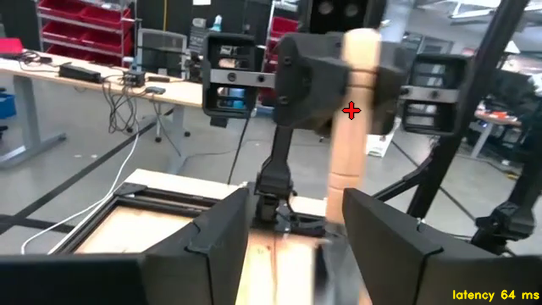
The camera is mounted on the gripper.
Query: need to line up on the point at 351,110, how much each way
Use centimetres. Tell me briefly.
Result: 2.7 cm to the right and 3.1 cm up should do it.
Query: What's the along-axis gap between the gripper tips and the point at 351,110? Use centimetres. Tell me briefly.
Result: Around 3.3 cm forward.
